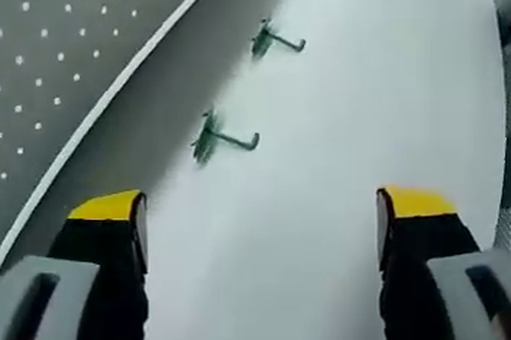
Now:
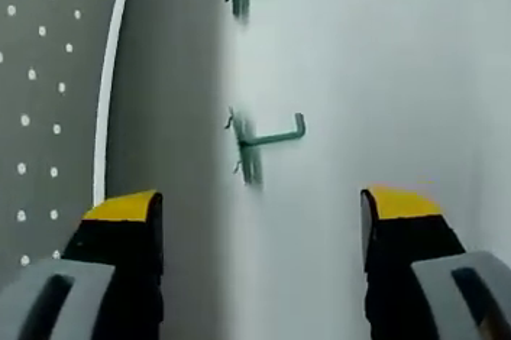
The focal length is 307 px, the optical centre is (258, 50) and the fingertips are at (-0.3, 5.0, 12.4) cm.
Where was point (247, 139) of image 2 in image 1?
[213, 130]
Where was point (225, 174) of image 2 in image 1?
[184, 143]
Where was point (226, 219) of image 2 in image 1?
[166, 177]
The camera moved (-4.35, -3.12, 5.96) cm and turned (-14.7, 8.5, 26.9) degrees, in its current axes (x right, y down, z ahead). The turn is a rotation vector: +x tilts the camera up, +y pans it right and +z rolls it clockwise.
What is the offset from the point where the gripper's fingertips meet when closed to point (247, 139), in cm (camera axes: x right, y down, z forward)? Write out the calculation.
Same point in image 1: (213, 130)
Lens distortion: small
Without the rotation = (213, 130) rotated by (14.7, -8.5, -26.9) degrees = (192, 75)
Disparity in y = 75 - 139 = -64 px
Pixels from centre = 75 - 50 = 25 px
Depth = (focal length * move down - pixels from centre * move ahead) / disparity = (307 * (-3.12) - 25 * 5.96) / (-64) = (-957.84 - 149) / (-64) = -1106.84 / (-64) = 17.3 cm
Right of the camera ~ -0.6 cm
Down from the camera ~ 5.2 cm
From the fingertips = (right, down, depth) - fingertips = (-0.6, 5.2, 17.3) - (-0.3, 5.0, 12.4) = (-0.3, 0.2, 4.9) cm
Between the fingers? no
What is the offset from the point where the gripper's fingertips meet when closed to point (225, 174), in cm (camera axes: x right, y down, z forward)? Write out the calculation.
Same point in image 1: (184, 143)
Lens distortion: small
Without the rotation = (184, 143) rotated by (14.7, -8.5, -26.9) degrees = (173, 99)
Disparity in y = 99 - 174 = -75 px
Pixels from centre = 99 - 50 = 49 px
Depth = (focal length * move down - pixels from centre * move ahead) / disparity = (307 * (-3.12) - 49 * 5.96) / (-75) = (-957.84 - 292.04) / (-75) = -1249.88 / (-75) = 16.7 cm
Right of the camera ~ -1.9 cm
Down from the camera ~ 7.2 cm
From the fingertips = (right, down, depth) - fingertips = (-1.9, 7.2, 16.7) - (-0.3, 5.0, 12.4) = (-1.6, 2.2, 4.3) cm
Between the fingers? no
